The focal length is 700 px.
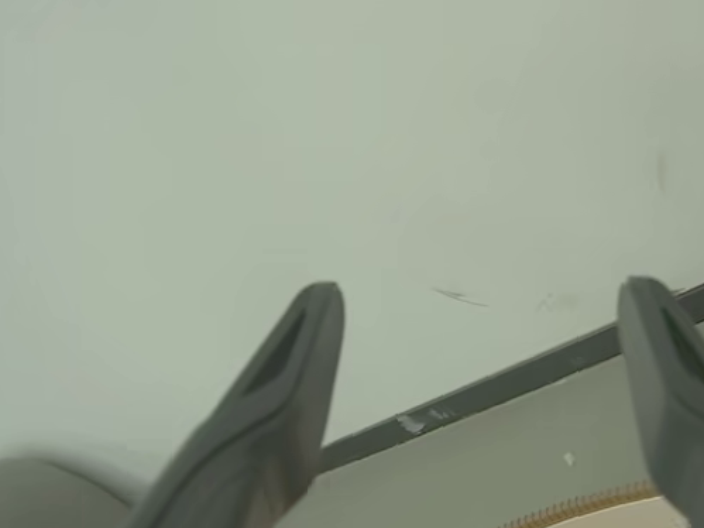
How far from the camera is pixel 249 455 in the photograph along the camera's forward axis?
8.0 centimetres

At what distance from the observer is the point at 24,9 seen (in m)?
0.620

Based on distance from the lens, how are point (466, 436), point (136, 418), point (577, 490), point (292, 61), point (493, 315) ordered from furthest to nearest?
point (136, 418) → point (466, 436) → point (493, 315) → point (577, 490) → point (292, 61)

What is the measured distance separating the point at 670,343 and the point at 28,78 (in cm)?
68.9

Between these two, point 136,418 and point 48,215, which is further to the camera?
point 136,418

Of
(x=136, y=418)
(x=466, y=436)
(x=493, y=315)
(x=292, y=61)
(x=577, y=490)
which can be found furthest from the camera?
(x=136, y=418)

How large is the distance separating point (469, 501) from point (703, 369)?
0.734m

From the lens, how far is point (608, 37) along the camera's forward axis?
0.512 metres

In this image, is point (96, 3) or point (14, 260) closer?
point (96, 3)

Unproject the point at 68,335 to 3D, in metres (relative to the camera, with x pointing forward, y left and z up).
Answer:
(0.927, 0.351, -0.091)

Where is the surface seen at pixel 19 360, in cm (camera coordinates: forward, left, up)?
(98.7, 43.7, -13.0)

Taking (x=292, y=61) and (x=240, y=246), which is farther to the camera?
(x=240, y=246)

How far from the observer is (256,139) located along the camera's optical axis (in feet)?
2.149

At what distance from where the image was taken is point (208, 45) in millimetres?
601

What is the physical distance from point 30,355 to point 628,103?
809mm

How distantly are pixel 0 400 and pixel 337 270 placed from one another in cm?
61.8

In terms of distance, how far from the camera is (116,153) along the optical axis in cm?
70.3

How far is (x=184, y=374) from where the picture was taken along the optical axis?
0.931 metres

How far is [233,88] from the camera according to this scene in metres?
0.624

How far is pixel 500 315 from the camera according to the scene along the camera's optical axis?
73.9 cm

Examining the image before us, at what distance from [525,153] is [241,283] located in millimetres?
351

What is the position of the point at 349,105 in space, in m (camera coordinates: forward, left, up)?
(0.606, 0.000, 0.135)

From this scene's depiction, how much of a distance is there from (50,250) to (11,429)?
44.5 cm
